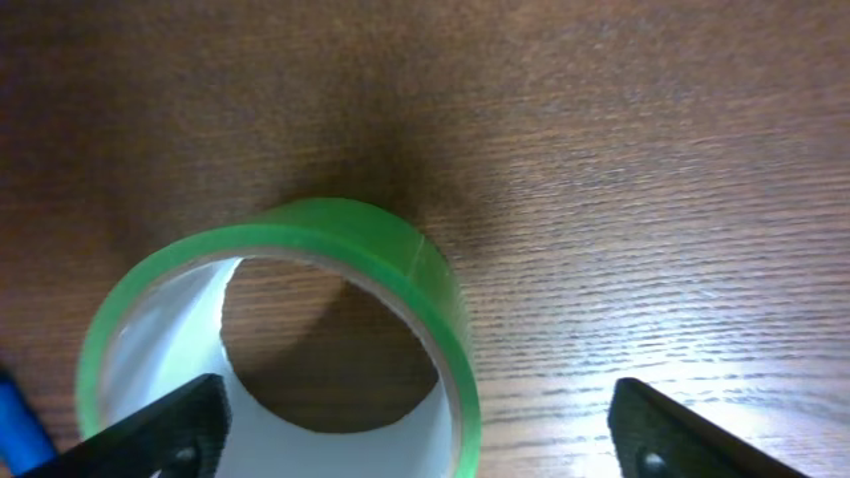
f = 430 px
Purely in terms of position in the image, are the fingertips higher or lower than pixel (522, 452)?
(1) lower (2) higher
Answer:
2
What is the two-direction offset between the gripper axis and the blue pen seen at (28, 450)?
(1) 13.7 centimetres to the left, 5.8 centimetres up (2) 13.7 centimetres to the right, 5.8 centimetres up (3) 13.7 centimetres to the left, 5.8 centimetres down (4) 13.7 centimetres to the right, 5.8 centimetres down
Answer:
3
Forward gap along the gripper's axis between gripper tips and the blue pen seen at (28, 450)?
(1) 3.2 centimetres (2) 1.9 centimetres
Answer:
1
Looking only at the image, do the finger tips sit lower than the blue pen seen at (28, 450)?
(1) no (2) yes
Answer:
1
